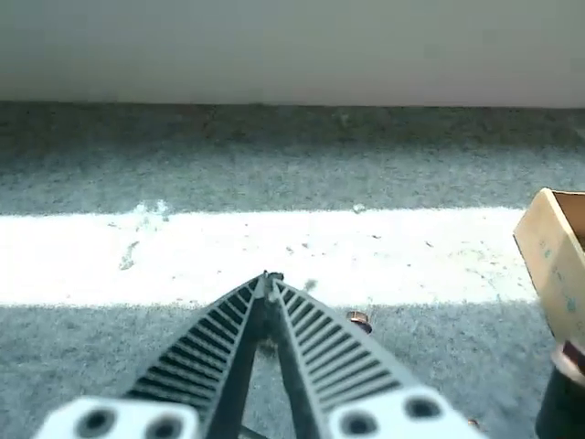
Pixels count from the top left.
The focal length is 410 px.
Query: What's the depth of the surface at x=5, y=177 in this frame, in mm? Format: JSON
Result: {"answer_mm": 355}
Query: From where the camera is, is the surface at x=394, y=224 the more distant one compared to the surface at x=426, y=169? Format: JSON
Result: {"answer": false}
Query: Any idea how far the surface at x=132, y=304 is from the surface at x=67, y=126, in mm? Format: JSON
Result: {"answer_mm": 235}
Query: Tell me how far it is between the surface at x=342, y=42 and the surface at x=5, y=177. Give it in mm. Format: JSON
Result: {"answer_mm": 341}
Query: Is the camera closer to the surface at x=132, y=304 than to the surface at x=342, y=42? Format: JSON
Result: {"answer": true}
